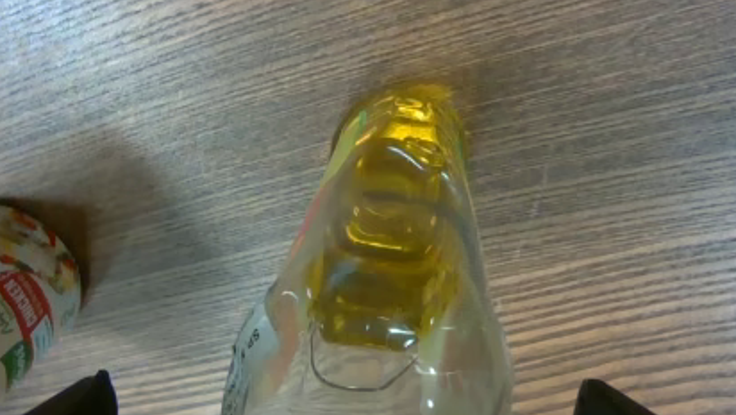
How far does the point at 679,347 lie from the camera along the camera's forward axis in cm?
22.3

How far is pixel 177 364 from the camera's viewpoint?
25.2 cm

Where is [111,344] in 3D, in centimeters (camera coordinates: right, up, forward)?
(-11.3, -6.0, 25.1)

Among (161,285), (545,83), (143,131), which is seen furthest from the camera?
(161,285)

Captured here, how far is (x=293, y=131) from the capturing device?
0.665 ft

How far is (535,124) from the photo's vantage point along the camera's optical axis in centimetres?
19.4

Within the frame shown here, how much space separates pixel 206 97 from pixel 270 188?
1.57 inches

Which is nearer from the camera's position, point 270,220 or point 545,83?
point 545,83

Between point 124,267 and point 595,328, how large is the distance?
0.615ft

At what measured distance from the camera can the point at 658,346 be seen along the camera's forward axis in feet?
0.733

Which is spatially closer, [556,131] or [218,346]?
[556,131]

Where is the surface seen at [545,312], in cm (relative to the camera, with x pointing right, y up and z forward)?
(6.7, -3.9, 22.2)

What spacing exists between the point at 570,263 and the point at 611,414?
0.136 metres

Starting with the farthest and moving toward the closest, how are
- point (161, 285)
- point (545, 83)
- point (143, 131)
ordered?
point (161, 285), point (143, 131), point (545, 83)

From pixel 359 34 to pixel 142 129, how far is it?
0.287 feet

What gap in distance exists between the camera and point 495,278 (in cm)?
21.9

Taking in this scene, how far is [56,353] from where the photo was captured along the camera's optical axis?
0.257 metres

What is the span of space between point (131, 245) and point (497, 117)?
150 mm

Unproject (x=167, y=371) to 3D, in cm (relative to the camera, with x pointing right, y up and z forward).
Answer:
(-8.9, -7.2, 25.4)

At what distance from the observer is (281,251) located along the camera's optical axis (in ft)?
0.731

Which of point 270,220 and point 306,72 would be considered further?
point 270,220

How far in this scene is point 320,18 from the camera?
186 millimetres

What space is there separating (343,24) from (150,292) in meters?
0.136
